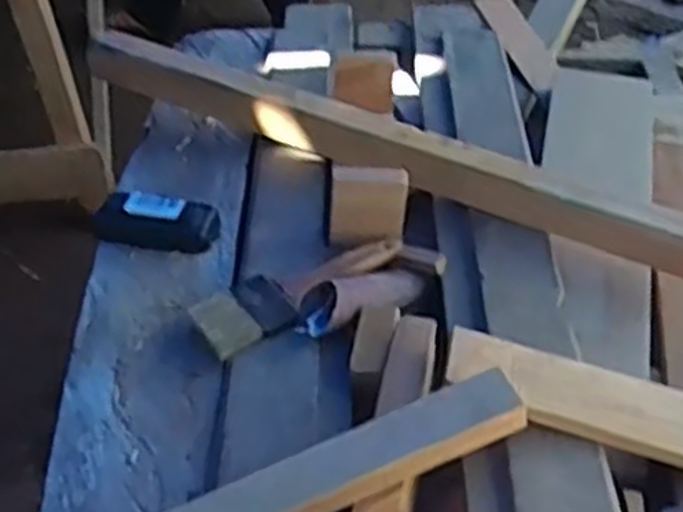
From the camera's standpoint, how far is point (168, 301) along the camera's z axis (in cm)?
73.3

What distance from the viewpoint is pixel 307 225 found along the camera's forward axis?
31.25 inches

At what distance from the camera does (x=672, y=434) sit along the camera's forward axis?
2.004 ft

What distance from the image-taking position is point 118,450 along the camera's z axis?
2.063 ft

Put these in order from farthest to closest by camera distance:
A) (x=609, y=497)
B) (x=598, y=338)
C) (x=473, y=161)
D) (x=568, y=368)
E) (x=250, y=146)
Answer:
(x=250, y=146) > (x=473, y=161) > (x=598, y=338) > (x=568, y=368) > (x=609, y=497)

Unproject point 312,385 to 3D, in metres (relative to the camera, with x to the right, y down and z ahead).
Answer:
(-0.021, 0.095, 0.658)

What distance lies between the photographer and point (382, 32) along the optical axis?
1.101m

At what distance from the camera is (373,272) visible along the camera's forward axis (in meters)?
0.742

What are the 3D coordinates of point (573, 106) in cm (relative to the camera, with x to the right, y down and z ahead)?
(24.5, -15.8, 94.5)

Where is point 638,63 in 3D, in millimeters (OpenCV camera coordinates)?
(376, -243, 1132)

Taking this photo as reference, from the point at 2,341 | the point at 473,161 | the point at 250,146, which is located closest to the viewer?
the point at 473,161

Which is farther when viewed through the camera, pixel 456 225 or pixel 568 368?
pixel 456 225

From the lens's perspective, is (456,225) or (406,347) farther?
(456,225)

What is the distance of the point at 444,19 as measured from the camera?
1072mm

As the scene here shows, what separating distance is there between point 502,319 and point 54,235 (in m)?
1.190

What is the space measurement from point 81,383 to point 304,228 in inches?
9.16

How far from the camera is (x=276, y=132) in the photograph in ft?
2.792

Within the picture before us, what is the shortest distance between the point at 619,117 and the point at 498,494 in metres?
0.500

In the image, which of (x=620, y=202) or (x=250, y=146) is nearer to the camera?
(x=620, y=202)

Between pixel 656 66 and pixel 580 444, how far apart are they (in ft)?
2.230

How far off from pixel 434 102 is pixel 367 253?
27.5 centimetres

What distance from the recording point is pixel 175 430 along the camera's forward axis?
2.102 feet

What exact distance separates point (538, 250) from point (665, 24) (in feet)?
5.439
